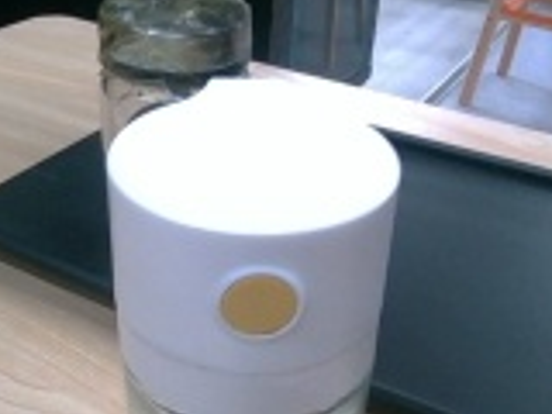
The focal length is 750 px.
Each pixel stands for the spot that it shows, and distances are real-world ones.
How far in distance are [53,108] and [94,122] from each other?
34mm

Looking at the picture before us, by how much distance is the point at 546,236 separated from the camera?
13.83 inches

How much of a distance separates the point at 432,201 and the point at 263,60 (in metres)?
1.197

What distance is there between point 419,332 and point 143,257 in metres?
0.171

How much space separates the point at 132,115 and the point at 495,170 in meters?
0.210

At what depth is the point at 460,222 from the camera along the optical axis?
14.07 inches

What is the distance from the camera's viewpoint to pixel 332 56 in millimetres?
2025

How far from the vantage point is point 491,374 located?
0.270 meters

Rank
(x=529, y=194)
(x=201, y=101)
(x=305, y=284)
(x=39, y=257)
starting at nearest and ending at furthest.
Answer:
(x=305, y=284), (x=201, y=101), (x=39, y=257), (x=529, y=194)

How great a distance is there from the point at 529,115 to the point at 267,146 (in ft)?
7.110

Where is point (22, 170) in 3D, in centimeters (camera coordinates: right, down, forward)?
(-13.7, -1.9, 40.5)

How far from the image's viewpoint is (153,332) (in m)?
0.148

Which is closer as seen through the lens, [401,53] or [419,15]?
[401,53]

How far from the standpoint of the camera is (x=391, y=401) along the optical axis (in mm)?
254

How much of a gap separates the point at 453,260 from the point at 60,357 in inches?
6.68

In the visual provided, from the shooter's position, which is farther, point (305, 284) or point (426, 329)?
point (426, 329)

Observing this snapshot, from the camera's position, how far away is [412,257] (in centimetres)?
33.1

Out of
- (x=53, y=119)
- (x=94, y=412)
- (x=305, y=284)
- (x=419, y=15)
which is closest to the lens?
(x=305, y=284)

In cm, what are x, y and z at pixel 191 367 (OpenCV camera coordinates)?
(-1.7, 3.2, 14.7)

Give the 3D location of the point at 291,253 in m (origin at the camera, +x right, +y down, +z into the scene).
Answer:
(0.003, 0.008, 0.132)

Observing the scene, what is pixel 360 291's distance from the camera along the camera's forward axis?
14.6 centimetres

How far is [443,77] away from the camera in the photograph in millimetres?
2396

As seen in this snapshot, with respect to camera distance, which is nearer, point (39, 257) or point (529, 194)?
point (39, 257)
